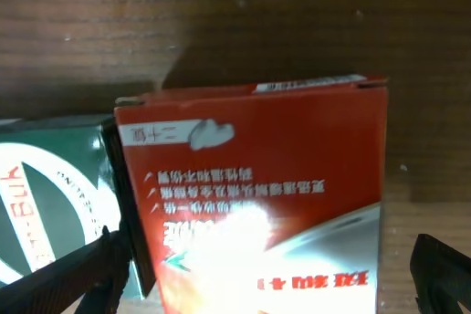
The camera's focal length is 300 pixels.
The in-plane displacement between the gripper axis and the green box @ [35, 204] amounts to 3 inches left and 1 inch up.
The gap between the jaw tips and the red box @ [264, 195] is about 1 inch.
